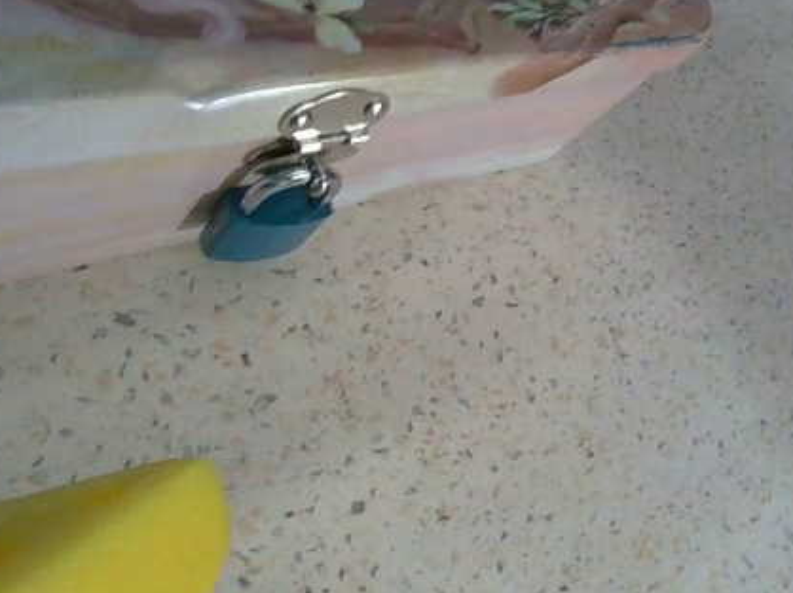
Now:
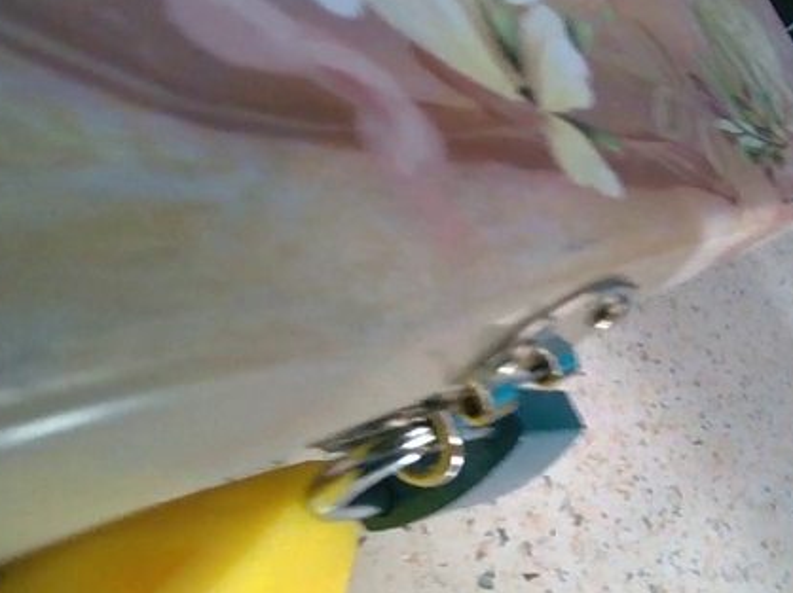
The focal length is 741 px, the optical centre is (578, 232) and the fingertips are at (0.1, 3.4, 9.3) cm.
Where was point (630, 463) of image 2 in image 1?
[609, 251]
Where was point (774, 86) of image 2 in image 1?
out of view
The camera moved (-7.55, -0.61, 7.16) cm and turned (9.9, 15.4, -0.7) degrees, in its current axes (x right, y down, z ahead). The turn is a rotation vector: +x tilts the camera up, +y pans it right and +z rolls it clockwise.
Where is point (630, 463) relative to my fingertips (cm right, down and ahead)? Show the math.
In image 1: (609, 251)
Lens distortion: small
With the camera's turn undone = (609, 251) rotated by (-9.9, -15.4, 0.7) degrees = (404, 383)
Shift in x = 404 - 630 = -226 px
Pixels from centre = 404 - 578 = -174 px
Depth = (focal length · move right - pixels from centre · move ahead) / shift = (741 · (-7.55) - (-174) · 7.16) / (-226) = (-5594.55 - (-1245.84)) / (-226) = -4348.71 / (-226) = 19.2 cm
Right of the camera = (x - centre x) · depth / focal length = (630 - 578) · 19.2 / 741 = 1.3 cm
Down from the camera = (y - centre y) · depth / focal length = (463 - 232) · 19.2 / 741 = 6.0 cm
From the fingertips = (right, down, depth) - fingertips = (1.3, 6.0, 19.2) - (0.1, 3.4, 9.3) = (1.2, 2.6, 9.9) cm
Between the fingers? no
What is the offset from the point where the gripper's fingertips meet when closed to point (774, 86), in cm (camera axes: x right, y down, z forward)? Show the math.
In image 1: out of view, so can't triangulate
Depth ≈ 13.0 cm
Right of the camera = (x - centre x) · depth / focal length = (774 - 578) · 13.0 / 741 = 3.4 cm
Down from the camera = (y - centre y) · depth / focal length = (86 - 232) · 13.0 / 741 = -2.6 cm
From the fingertips = (right, down, depth) - fingertips = (3.4, -2.6, 13.0) - (0.1, 3.4, 9.3) = (3.3, -6.0, 3.7) cm
Between the fingers? no
